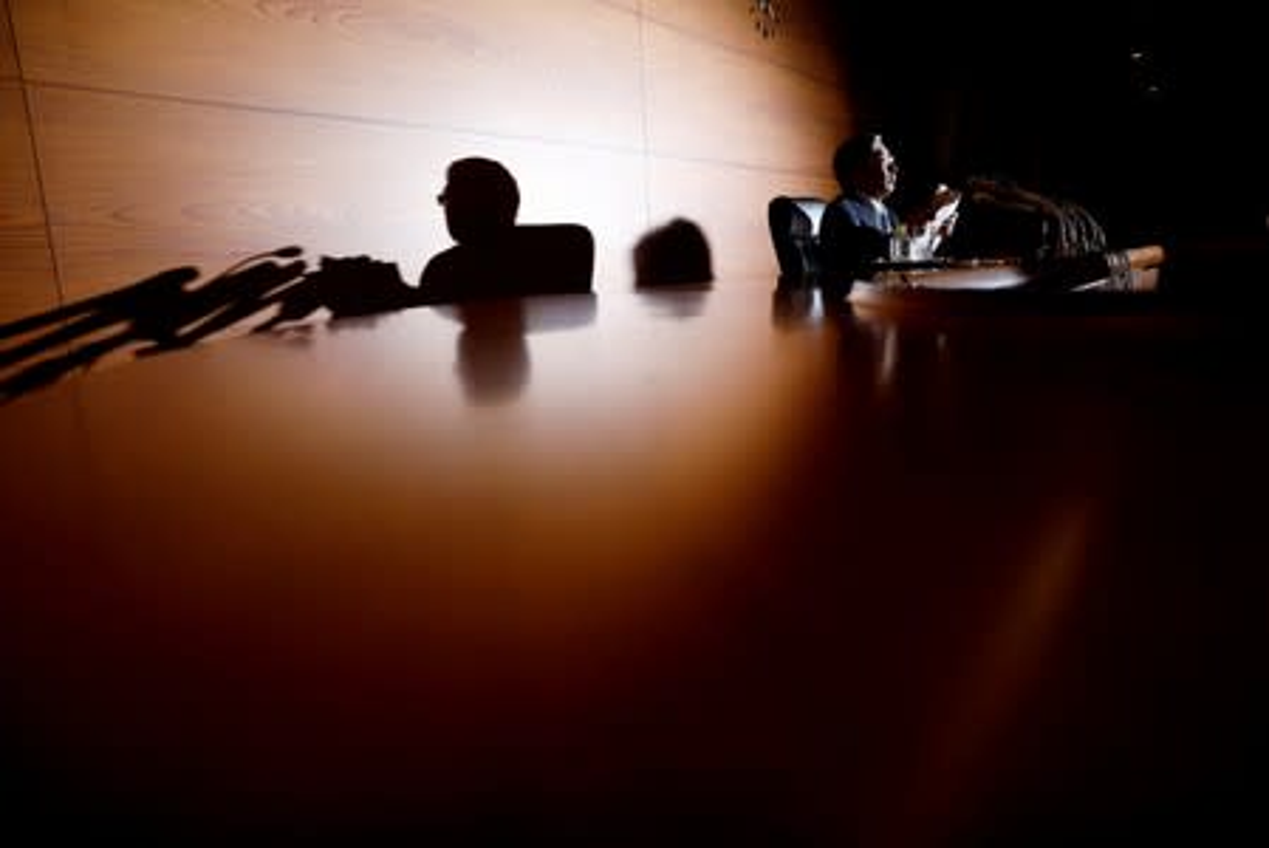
how much farther is the point at (442, 94) compared to the point at (1061, 725)
(in meters) Number only.
2.21
Please tell me whether the person wearing dark suit at (860, 207) or the point at (676, 168) is farther from the camera.
point at (676, 168)
How far is the point at (583, 122) from me, looking through this camera in meters? Number only.
3.33
What's the 3D distance the person wearing dark suit at (860, 207) to the point at (676, 168) in meters? Number only.
1.04
how far is it the point at (442, 94) to the point at (1061, 725)
(in meters) Number only.
2.86
